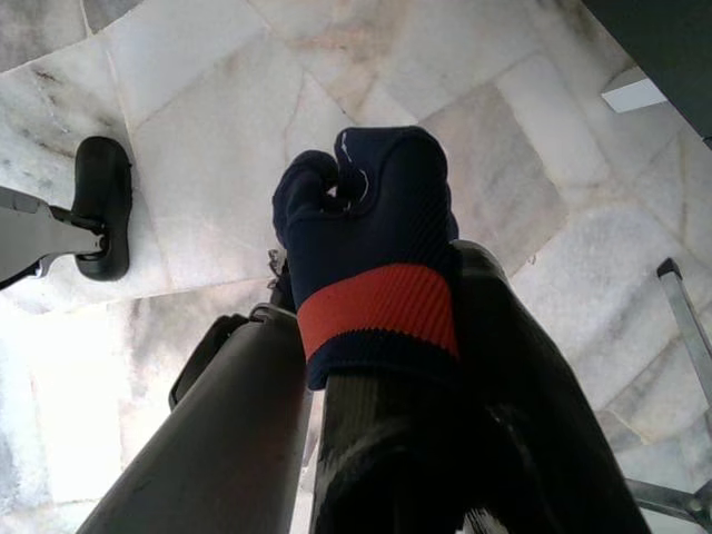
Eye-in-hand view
<question>Tell me how far into the scene point column 585, row 27 sits, measured from the camera.</question>
<answer>roughly 60.8 centimetres</answer>
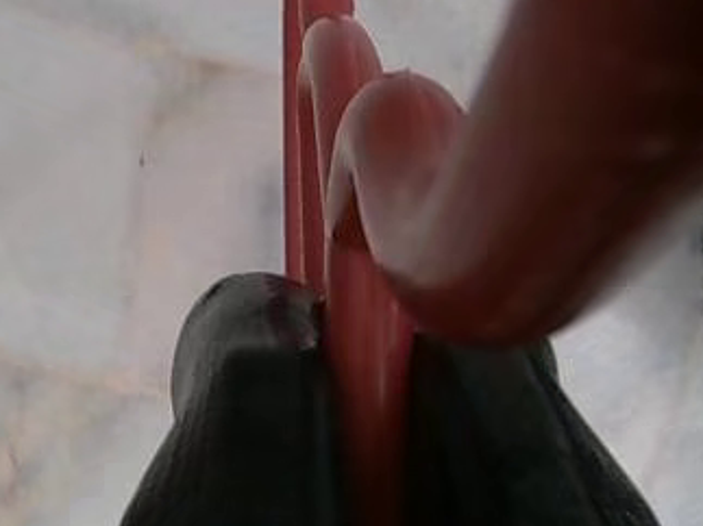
<question>Tell me how far into the scene point column 525, row 181 sits, measured from the camera.</question>
<answer>roughly 8.4 centimetres</answer>
